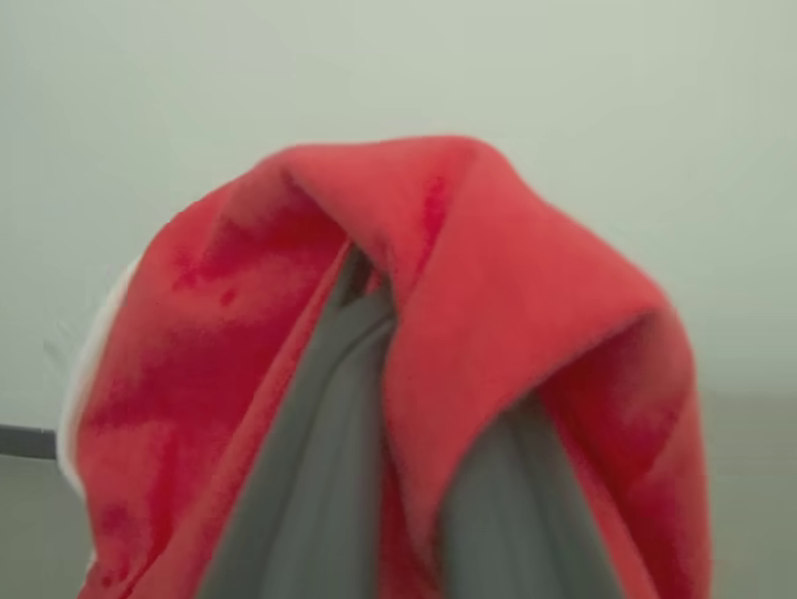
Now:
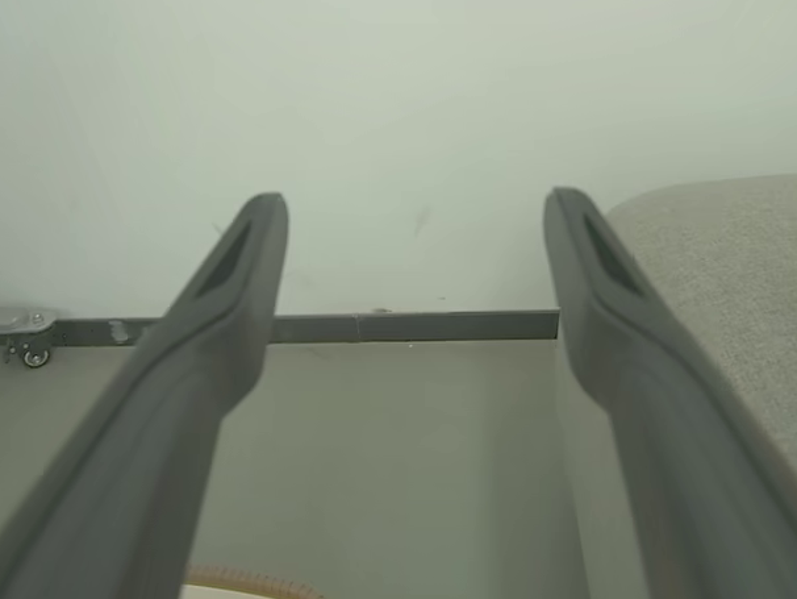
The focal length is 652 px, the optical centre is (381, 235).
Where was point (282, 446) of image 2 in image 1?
[59, 580]
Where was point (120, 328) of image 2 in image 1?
out of view
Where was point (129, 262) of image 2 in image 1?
out of view
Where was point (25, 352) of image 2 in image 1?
out of view
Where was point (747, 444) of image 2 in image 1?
on the gripper
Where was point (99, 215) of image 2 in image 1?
out of view
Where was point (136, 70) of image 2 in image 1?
out of view
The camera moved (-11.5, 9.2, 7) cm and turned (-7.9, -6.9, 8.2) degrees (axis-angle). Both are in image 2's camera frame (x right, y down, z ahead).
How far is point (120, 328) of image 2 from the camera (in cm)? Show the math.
Match in image 1: out of view, so can't triangulate
Estimated depth ≈ 100.6 cm
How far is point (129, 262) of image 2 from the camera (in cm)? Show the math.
Match in image 1: out of view, so can't triangulate
Estimated depth ≈ 95.6 cm
